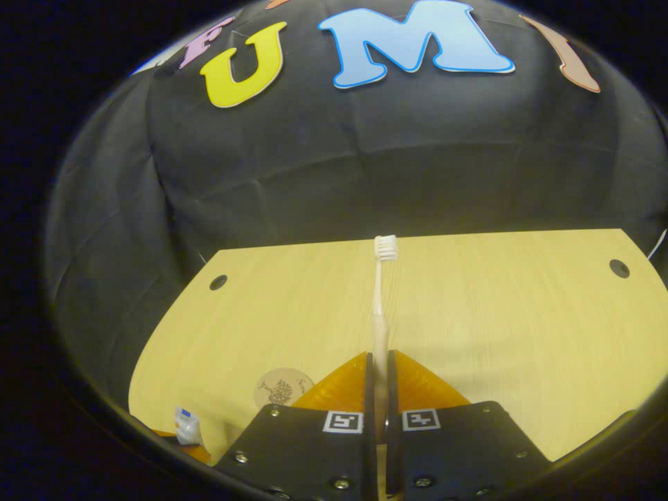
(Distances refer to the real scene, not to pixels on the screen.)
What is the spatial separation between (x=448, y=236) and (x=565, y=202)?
11.82 inches

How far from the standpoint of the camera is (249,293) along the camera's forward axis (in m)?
0.42

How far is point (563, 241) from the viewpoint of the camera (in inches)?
10.49

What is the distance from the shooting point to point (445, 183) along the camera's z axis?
37.4cm

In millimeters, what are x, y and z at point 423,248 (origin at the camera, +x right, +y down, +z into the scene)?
(169, -4, 401)

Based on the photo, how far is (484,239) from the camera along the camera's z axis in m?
0.36

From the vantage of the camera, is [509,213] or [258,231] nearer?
[509,213]

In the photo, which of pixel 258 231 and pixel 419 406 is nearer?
pixel 419 406

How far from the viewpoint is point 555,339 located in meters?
0.15

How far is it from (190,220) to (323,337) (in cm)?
81.5

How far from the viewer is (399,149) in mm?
374

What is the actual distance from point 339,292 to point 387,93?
0.42 metres

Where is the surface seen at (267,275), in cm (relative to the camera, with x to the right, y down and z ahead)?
(-14.4, 6.0, 46.3)

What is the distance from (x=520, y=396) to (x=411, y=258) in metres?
0.31

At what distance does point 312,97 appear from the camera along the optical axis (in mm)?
370

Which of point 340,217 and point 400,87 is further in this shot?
point 340,217

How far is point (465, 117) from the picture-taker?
278mm
